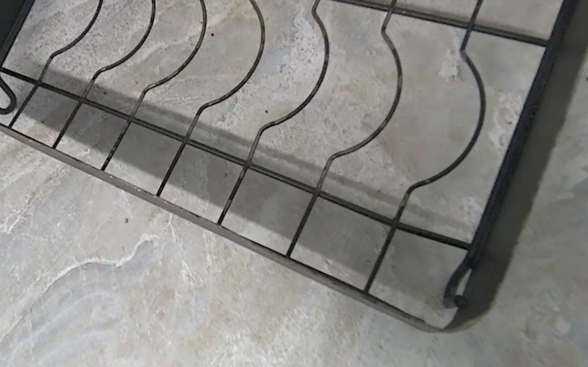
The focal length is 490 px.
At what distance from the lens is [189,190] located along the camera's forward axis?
0.264 metres

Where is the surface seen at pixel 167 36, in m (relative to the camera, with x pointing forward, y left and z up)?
(0.288, 0.078, 0.083)

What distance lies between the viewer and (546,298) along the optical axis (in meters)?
0.232

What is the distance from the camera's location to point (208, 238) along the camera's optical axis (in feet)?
0.844

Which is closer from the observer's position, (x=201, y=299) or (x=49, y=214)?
(x=201, y=299)

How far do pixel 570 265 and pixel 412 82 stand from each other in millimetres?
101

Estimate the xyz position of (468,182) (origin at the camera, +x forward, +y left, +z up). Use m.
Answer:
(0.246, -0.077, 0.001)

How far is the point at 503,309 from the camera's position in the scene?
0.762 ft

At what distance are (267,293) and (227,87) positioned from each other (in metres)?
0.107

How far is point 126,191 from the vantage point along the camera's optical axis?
26.9 cm

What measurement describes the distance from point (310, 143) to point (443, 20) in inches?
3.41

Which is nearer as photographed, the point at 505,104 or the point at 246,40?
the point at 505,104

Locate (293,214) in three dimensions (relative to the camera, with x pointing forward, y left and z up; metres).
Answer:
(0.252, 0.003, -0.014)

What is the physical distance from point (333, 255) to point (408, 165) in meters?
0.054

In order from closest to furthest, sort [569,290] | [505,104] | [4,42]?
1. [569,290]
2. [505,104]
3. [4,42]

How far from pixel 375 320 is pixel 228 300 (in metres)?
0.071

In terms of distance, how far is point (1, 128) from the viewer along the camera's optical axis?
290mm

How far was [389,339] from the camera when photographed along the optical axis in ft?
0.771

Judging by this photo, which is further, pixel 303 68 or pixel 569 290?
pixel 303 68

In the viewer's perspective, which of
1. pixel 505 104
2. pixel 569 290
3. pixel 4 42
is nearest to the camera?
pixel 569 290

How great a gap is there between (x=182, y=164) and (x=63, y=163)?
80 mm

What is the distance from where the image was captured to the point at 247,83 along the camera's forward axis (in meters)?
0.271

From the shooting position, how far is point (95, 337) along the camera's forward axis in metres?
0.254
